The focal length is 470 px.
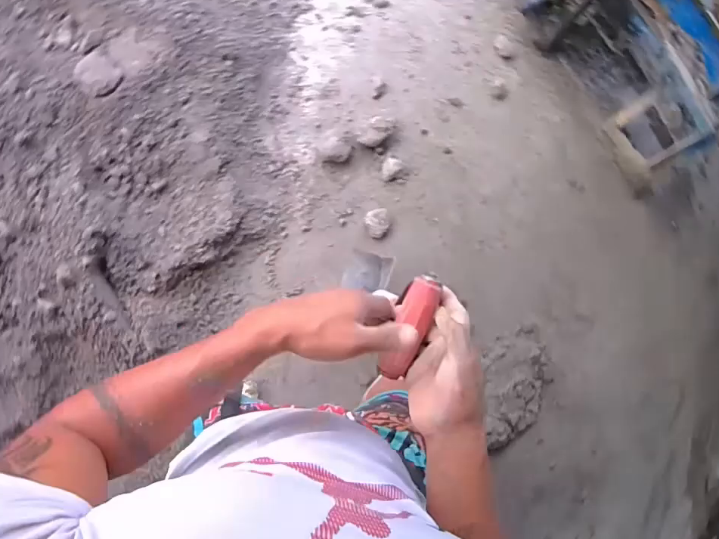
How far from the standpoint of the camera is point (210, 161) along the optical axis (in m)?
1.459

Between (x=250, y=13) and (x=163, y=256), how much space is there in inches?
39.49

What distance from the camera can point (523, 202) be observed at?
6.076ft

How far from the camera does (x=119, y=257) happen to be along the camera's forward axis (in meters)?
1.344

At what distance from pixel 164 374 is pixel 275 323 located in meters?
0.111

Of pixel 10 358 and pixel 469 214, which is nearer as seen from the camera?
pixel 10 358

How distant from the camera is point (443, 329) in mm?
438

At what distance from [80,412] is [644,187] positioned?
244.9 centimetres

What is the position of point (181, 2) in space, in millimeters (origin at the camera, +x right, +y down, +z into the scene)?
(-593, -945, 1369)

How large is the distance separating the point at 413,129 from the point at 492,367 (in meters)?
0.947

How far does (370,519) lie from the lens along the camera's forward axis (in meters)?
0.283

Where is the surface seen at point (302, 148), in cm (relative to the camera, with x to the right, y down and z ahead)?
(-19.9, -43.6, 163.9)

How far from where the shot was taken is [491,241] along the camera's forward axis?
181.5cm

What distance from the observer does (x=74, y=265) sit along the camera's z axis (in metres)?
1.223

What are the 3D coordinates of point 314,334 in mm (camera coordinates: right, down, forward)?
(-39, 59, 423)

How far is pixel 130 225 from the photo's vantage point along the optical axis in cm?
137.6

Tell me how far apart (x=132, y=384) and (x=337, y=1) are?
6.325 ft

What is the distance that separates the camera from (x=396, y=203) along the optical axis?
1750 mm

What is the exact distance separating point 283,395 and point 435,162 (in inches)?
40.90
